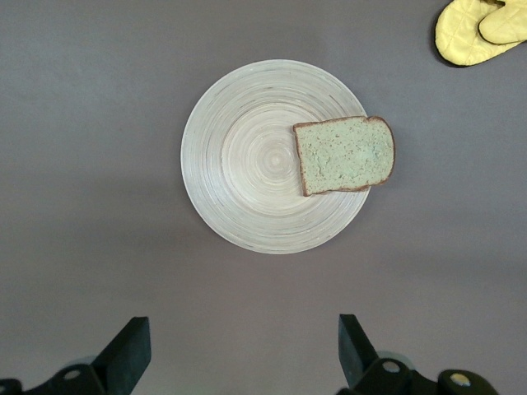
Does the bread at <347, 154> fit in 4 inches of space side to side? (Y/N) N
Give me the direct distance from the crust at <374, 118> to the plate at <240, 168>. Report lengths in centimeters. Around 21.8 centimeters, point to point.
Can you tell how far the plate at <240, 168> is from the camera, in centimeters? Somewhere near 52.7 centimeters.
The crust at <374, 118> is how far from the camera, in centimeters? It's about 45.5 centimeters away.
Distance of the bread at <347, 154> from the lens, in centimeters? It's 47.9 centimeters away.
